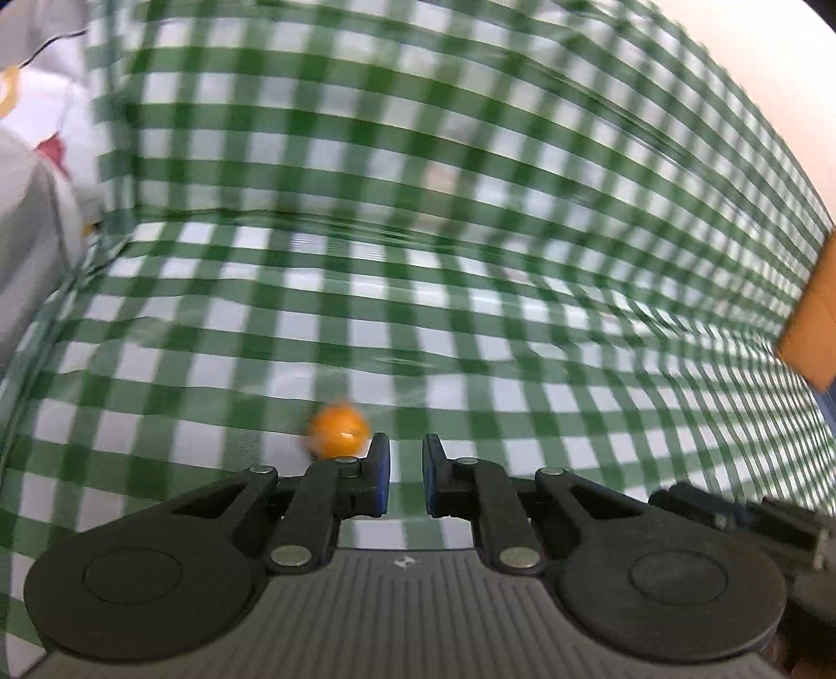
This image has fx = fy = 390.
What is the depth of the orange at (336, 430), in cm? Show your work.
Actual span ≈ 3.9 cm
Edges: (309, 433), (369, 427)
Span in the image = √((369 - 309)² + (433 - 427)²) = 60 px
Depth = focal length × actual span / span in the image = 390 × 3.9 / 60 = 25.4 cm
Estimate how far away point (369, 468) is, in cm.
10.6
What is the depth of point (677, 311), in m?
0.555
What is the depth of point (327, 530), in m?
0.068
